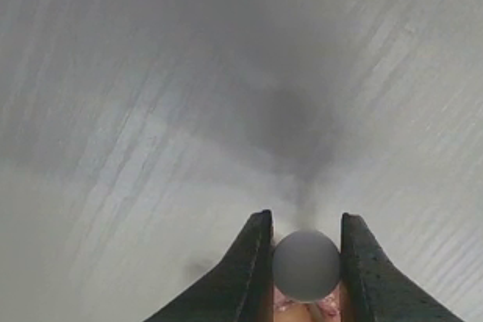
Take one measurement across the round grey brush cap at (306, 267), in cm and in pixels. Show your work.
True size ≈ 1.5 cm
Opposite edges: (306, 232), (306, 302)
Size in pixels = 302 - 232 = 70 px
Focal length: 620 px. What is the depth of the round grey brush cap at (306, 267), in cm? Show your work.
Depth = focal length · true size / size in pixels = 620 · 1.5 / 70 = 13.3 cm
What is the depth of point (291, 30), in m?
0.13
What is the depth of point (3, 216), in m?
0.16
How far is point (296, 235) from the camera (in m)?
0.13
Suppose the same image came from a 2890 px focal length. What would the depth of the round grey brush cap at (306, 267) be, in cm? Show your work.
Depth = focal length · true size / size in pixels = 2890 · 1.5 / 70 = 61.9 cm
